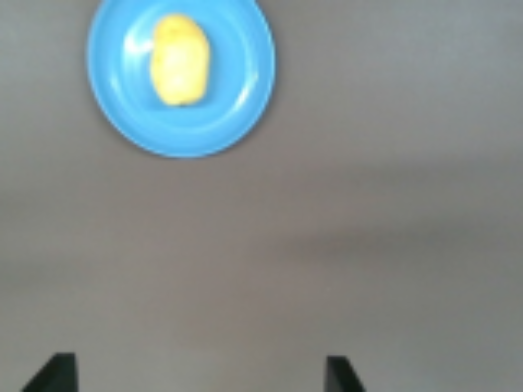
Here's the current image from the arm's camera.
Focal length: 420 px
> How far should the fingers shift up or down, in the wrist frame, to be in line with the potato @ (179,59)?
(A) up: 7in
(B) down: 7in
A
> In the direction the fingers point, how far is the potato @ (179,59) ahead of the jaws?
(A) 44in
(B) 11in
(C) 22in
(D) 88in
B
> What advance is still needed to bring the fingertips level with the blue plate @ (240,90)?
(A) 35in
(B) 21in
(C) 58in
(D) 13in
D
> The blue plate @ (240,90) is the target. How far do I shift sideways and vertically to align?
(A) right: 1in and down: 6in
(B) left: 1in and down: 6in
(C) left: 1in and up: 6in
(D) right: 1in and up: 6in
D
